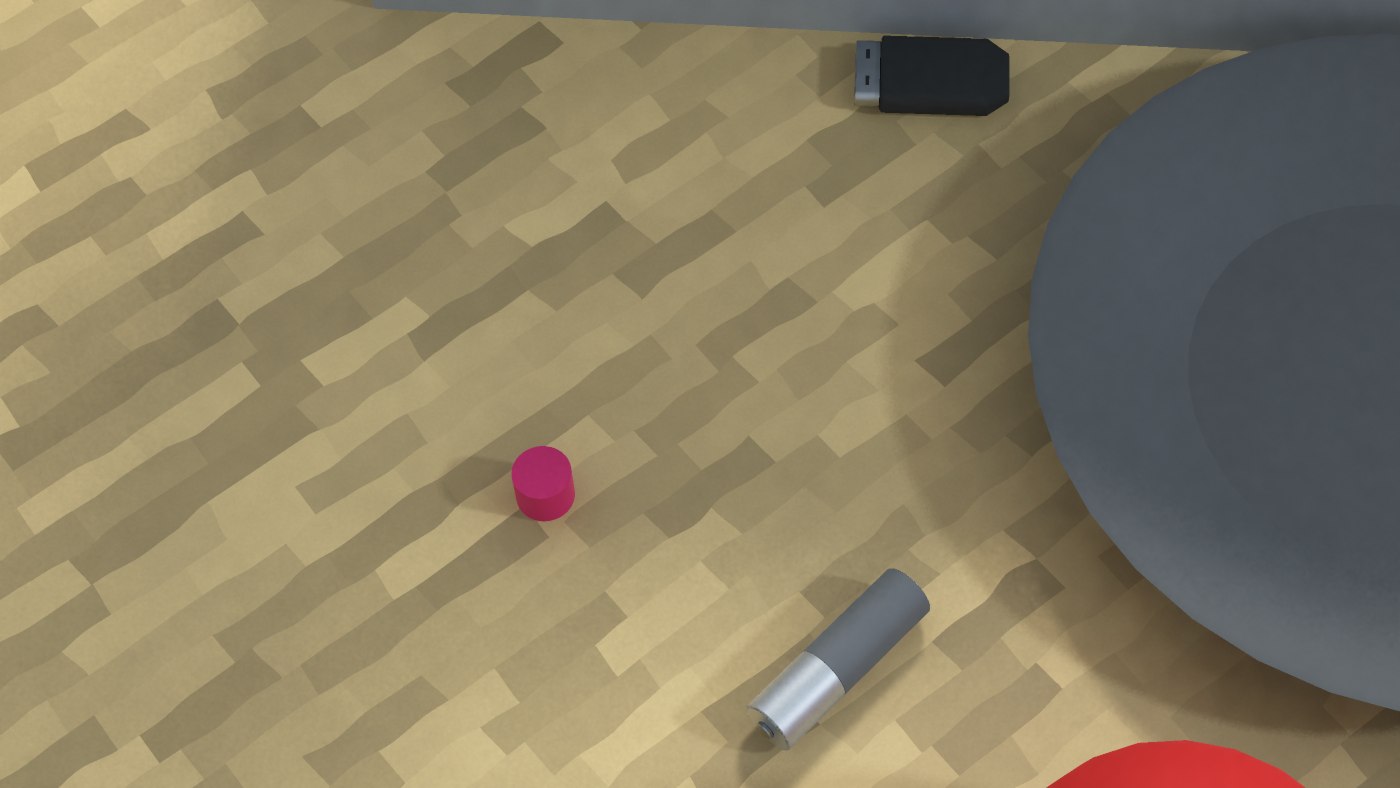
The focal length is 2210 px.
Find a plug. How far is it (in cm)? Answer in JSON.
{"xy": [931, 75], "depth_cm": 61.5}
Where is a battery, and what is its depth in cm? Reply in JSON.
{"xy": [838, 659], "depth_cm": 52.0}
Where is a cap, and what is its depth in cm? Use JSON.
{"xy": [543, 483], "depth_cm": 54.7}
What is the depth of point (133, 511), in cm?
56.0
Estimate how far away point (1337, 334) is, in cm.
57.4
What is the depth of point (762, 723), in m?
0.517
